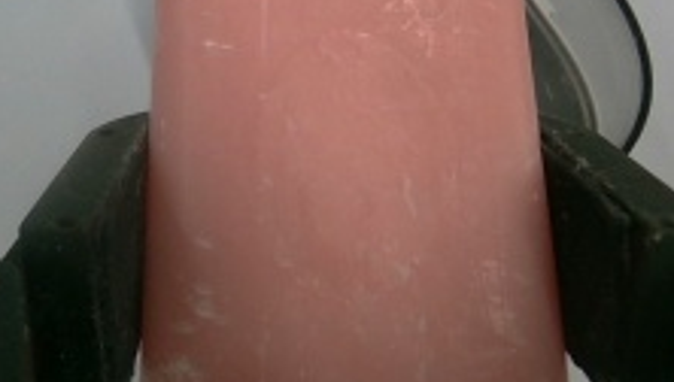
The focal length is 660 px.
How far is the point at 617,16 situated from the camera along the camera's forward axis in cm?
15.9

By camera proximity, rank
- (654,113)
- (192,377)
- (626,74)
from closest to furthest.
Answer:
(192,377)
(626,74)
(654,113)

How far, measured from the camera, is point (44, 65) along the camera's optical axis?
18.9 centimetres

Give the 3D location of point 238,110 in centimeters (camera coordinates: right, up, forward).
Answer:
(-1.2, 0.9, 7.6)

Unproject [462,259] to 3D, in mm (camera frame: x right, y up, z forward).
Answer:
(14, -7, 75)

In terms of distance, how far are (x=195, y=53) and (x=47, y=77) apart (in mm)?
133

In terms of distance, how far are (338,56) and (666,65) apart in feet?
0.583

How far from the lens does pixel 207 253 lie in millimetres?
74

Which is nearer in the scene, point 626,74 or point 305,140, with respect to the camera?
point 305,140

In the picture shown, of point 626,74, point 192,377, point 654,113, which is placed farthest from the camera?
point 654,113

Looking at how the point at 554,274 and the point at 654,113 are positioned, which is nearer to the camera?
the point at 554,274

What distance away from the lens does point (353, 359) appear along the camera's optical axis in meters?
0.073

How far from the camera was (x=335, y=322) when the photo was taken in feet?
0.239

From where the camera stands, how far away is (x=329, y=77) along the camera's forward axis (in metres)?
0.078

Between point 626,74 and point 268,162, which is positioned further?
point 626,74

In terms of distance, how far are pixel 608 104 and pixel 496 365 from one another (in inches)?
4.08

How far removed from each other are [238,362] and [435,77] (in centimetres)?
3.9

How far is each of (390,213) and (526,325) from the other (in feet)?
0.062

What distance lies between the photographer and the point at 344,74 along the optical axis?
0.255ft

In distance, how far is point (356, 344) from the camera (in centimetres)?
7.3

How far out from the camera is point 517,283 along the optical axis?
76 millimetres

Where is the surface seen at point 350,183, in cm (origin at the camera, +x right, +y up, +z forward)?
(0.1, 0.1, 7.5)
